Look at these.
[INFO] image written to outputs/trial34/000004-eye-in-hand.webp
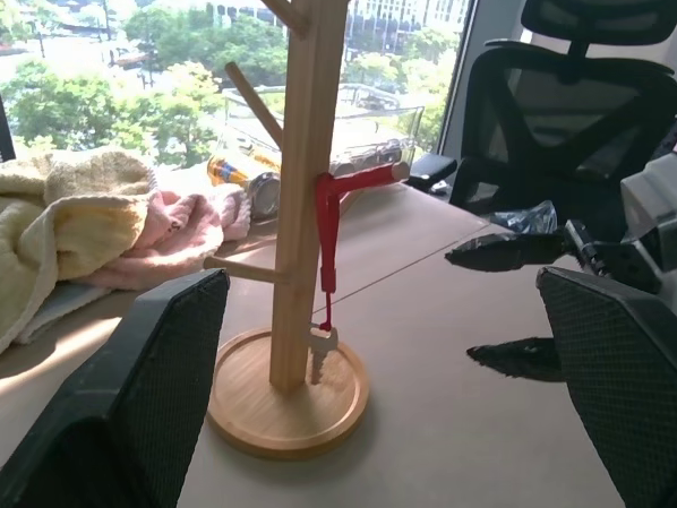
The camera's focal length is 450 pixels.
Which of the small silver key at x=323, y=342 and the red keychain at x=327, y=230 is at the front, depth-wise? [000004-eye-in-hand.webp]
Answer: the red keychain
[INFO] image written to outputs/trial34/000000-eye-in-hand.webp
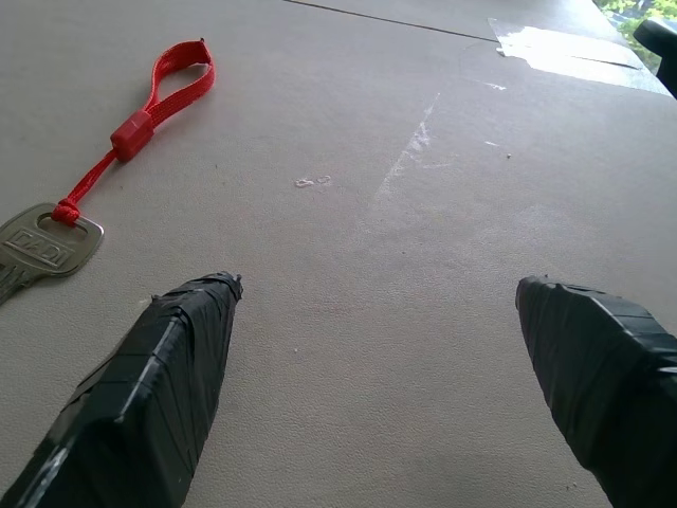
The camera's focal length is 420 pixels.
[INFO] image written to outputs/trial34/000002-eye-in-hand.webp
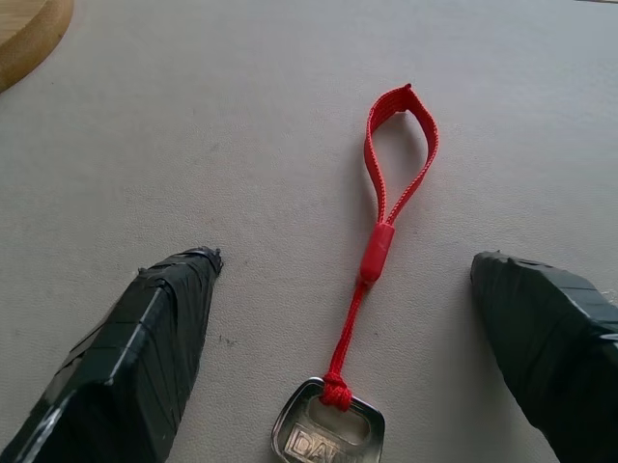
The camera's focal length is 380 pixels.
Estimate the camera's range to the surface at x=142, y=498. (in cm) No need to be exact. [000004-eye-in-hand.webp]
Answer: 6 cm
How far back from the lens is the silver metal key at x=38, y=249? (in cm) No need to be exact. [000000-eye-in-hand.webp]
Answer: 12 cm
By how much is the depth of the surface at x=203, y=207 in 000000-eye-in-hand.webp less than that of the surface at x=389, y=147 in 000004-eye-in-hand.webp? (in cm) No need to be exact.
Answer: 61 cm
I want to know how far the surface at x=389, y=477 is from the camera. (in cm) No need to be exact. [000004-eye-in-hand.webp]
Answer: 29 cm
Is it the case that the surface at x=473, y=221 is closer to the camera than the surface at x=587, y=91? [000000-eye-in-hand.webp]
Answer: yep
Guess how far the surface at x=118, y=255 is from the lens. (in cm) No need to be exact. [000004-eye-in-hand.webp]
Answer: 42 cm
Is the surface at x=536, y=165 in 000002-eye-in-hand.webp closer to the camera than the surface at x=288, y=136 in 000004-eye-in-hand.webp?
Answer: yep
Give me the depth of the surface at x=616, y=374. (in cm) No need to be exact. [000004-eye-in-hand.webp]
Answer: 7 cm
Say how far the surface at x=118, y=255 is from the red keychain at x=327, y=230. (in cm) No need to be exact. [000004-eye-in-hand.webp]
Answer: 26 cm
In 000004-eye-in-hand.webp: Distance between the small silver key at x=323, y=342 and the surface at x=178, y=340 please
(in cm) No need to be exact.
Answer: 25 cm
